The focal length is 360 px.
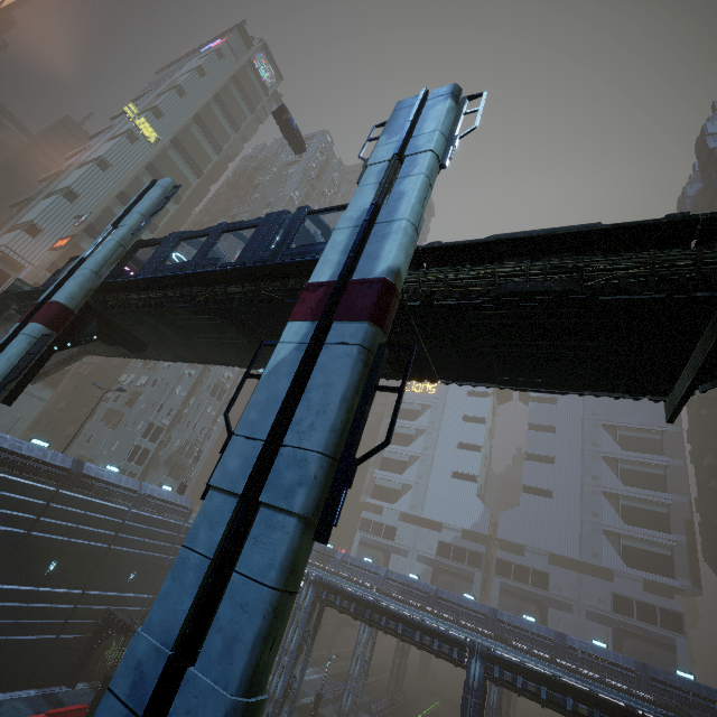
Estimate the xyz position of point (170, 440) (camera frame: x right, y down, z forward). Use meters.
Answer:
(-25.83, 11.33, 49.34)

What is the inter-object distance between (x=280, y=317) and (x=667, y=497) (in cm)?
7042

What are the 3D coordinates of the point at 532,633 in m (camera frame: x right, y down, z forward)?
(16.52, 26.08, 34.00)

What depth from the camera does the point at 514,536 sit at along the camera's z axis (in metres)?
60.4

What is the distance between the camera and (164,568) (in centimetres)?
3278

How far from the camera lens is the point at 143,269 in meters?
15.4

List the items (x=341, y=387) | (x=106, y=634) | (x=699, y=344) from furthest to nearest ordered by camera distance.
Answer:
(x=106, y=634)
(x=699, y=344)
(x=341, y=387)

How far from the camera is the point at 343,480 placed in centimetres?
539

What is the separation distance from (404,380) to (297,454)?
2.11 m

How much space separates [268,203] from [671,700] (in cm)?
7865

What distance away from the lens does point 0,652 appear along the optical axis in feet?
76.1

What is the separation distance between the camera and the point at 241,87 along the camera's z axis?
58344 mm

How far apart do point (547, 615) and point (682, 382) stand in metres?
62.5

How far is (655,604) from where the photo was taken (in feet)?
163

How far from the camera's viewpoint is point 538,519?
198 ft

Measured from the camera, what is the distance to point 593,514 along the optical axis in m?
57.8

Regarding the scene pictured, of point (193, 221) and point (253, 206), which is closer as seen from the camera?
point (253, 206)

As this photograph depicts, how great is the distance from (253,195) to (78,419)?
47.2 meters

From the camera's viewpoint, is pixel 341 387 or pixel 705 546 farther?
pixel 705 546

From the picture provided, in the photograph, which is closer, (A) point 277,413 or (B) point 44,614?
(A) point 277,413

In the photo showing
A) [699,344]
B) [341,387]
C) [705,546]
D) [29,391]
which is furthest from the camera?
[705,546]

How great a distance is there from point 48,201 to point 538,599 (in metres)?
84.4

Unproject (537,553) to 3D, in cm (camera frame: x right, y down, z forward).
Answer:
(2892, 3165, 5803)
